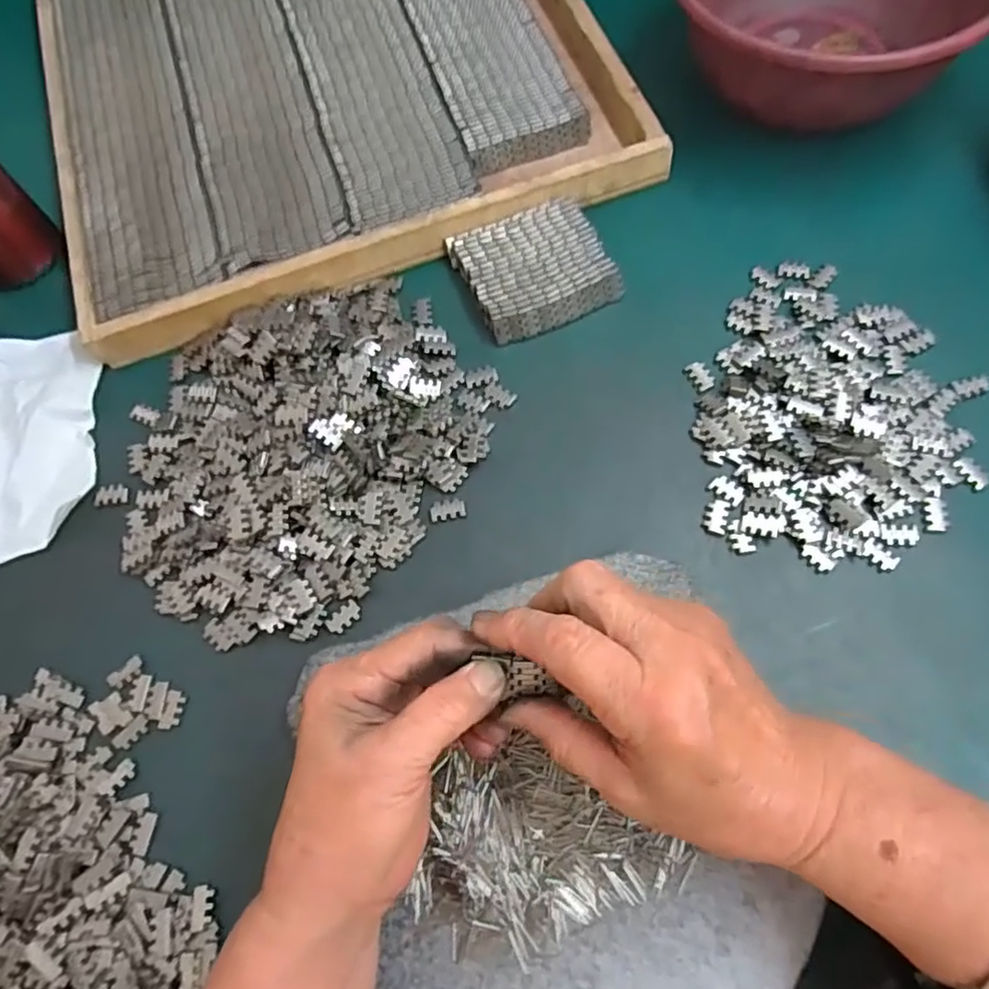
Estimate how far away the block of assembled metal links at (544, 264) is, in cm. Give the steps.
Edges: (470, 296), (601, 242)
Physical size ~ 9.2 cm
Size in pixels = sqrt((601 - 470)**2 + (296 - 242)**2) = 142 px
Focal length ~ 660 px
Distance = focal length * physical size / size in pixels = 660 * 9.2 / 142 = 42.8 cm
